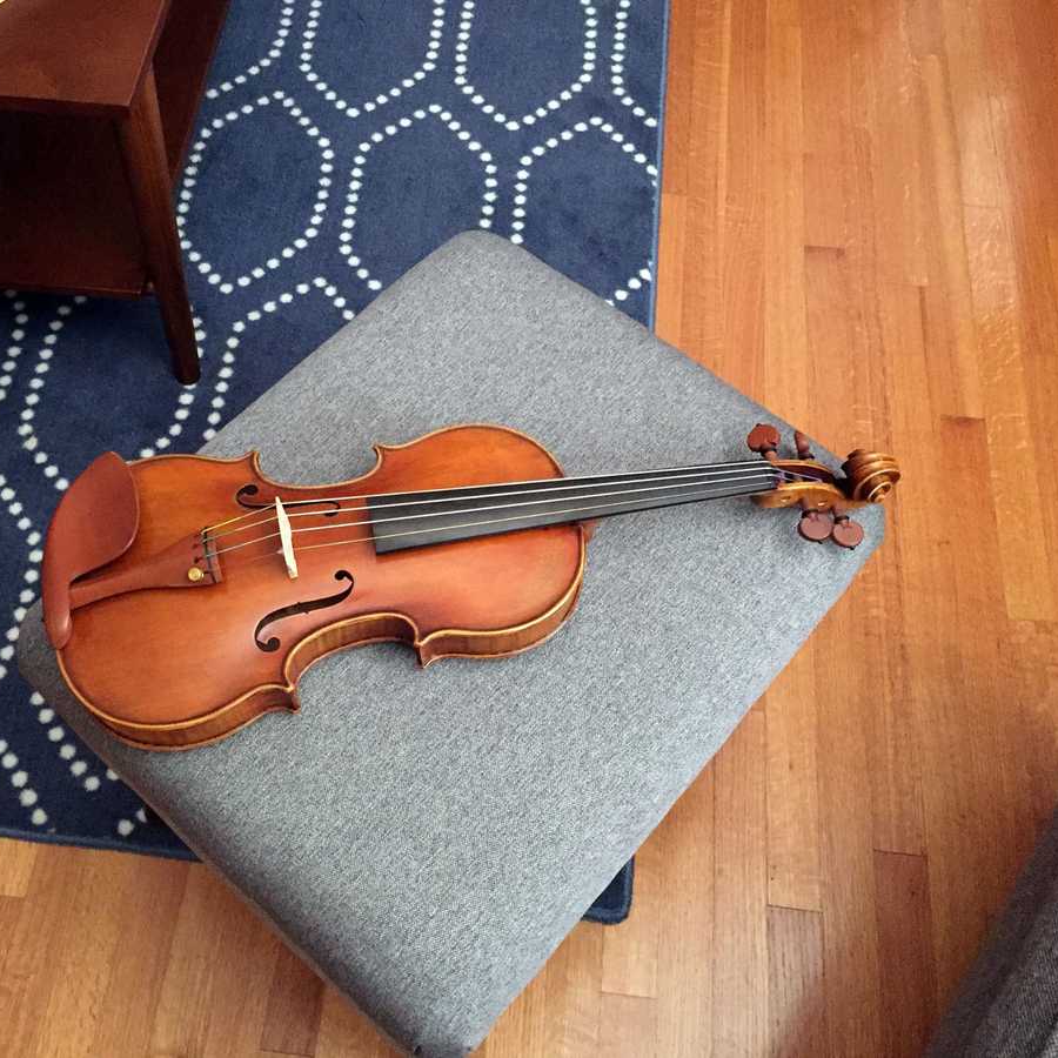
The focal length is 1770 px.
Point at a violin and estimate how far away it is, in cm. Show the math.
Pixel: (359, 566)
Edge pixels: (48, 622), (895, 467)
Size in the image = sqrt((895 - 48)^2 + (622 - 467)^2) = 861 px
Physical size ≈ 57.8 cm
Distance from the camera = focal length * physical size / size in the image = 1770 * 57.8 / 861 = 118.8 cm
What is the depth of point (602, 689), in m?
1.219
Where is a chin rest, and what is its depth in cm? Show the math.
Pixel: (86, 536)
Edge pixels: (47, 636), (120, 459)
Size in the image = sqrt((120 - 47)^2 + (636 - 459)^2) = 191 px
Physical size ≈ 12.9 cm
Distance from the camera = focal length * physical size / size in the image = 1770 * 12.9 / 191 = 119.5 cm
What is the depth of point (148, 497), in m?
1.209
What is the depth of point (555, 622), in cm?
121.0
